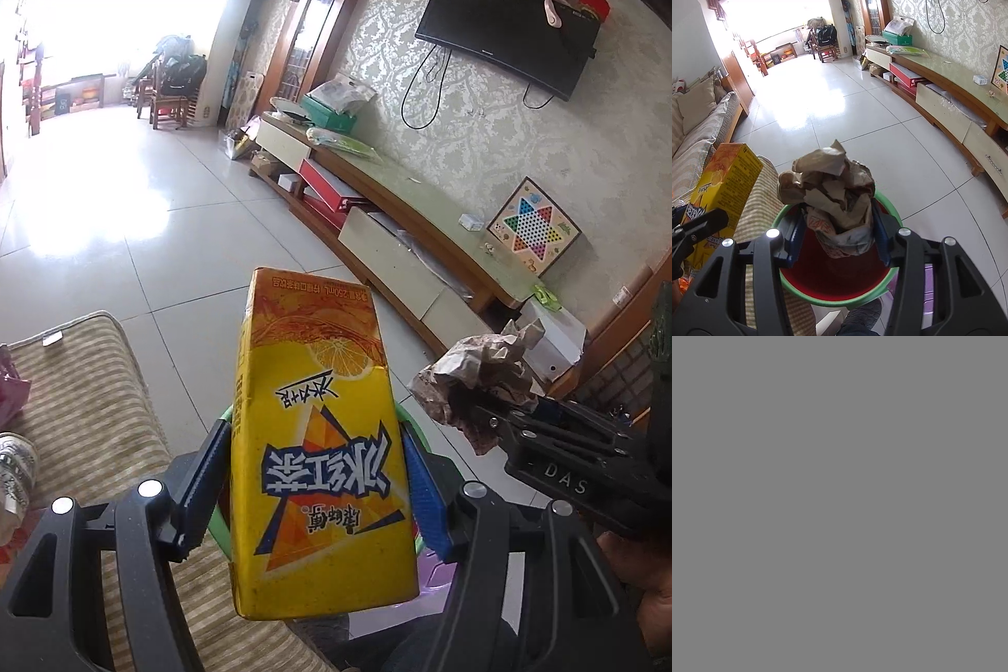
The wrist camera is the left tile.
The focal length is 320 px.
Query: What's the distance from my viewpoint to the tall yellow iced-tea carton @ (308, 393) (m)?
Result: 0.102 m
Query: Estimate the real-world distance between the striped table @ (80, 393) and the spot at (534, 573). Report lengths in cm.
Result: 32.4 cm
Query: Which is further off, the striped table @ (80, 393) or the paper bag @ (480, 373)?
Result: the striped table
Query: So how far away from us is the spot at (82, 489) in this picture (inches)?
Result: 6.6 in
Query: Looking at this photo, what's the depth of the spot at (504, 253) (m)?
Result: 1.035 m
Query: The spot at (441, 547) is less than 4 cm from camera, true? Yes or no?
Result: no
